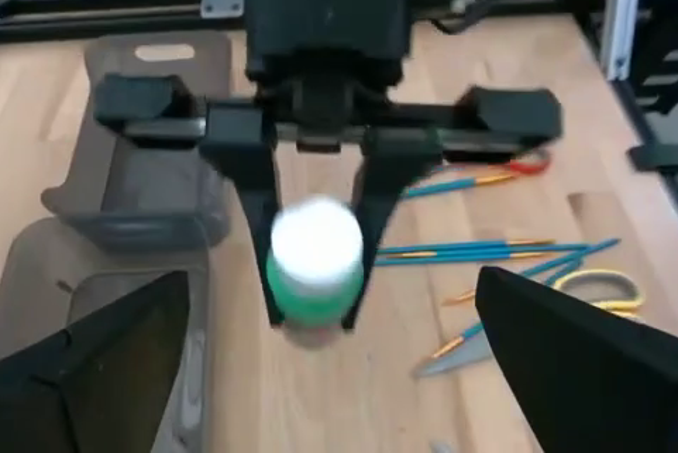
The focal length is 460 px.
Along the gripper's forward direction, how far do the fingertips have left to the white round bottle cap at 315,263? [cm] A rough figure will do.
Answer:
Approx. 4 centimetres.
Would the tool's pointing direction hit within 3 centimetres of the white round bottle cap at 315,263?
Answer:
yes
